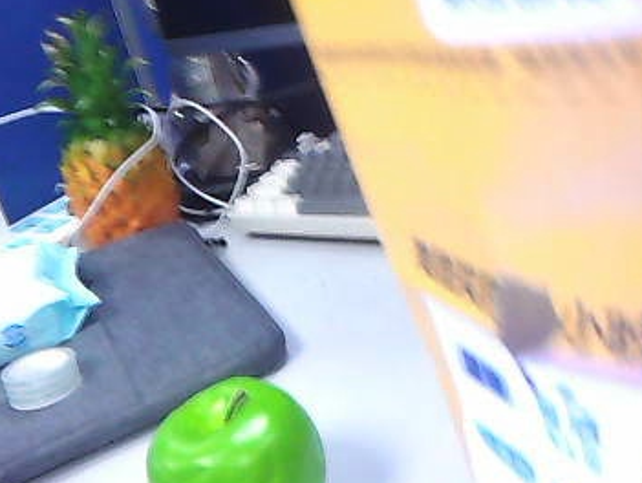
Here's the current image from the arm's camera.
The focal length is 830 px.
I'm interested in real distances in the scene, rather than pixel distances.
measured distance the spot at pixel (28, 112) to the spot at pixel (545, 83): 76.9 cm
closer to viewer the spot at pixel (630, 416) vs the spot at pixel (28, 112): The spot at pixel (630, 416)
dist the spot at pixel (39, 231) to the spot at pixel (311, 321): 35.1 cm
the spot at pixel (311, 321) or the spot at pixel (39, 231) nearer camera: The spot at pixel (311, 321)
closer: the spot at pixel (540, 366) or the spot at pixel (55, 418): The spot at pixel (540, 366)
distance the spot at pixel (540, 366) to the spot at pixel (630, 416): 1.9 cm
depth of the spot at pixel (545, 83): 11.7 cm
